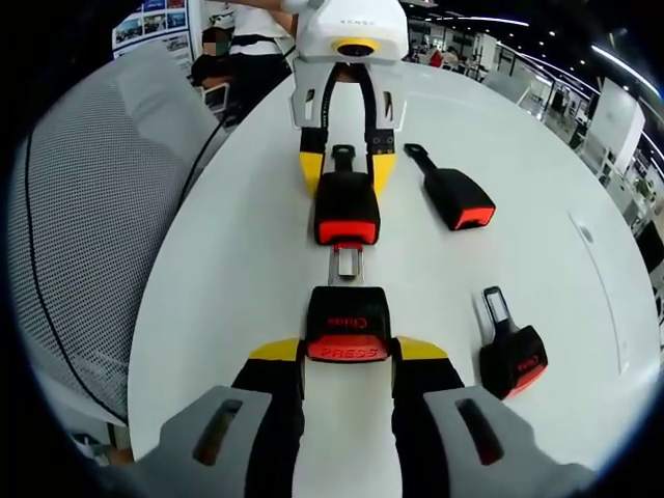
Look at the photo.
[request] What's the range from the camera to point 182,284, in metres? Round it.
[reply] About 0.15m.
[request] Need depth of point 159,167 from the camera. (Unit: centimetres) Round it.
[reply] About 20cm.
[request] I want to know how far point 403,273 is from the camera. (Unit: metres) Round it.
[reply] About 0.16m.
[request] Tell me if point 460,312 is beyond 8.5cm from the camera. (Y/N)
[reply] Y.
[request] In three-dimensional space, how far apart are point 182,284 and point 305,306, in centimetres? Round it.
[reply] About 11cm.
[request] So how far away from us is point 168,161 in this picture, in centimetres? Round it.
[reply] About 21cm.
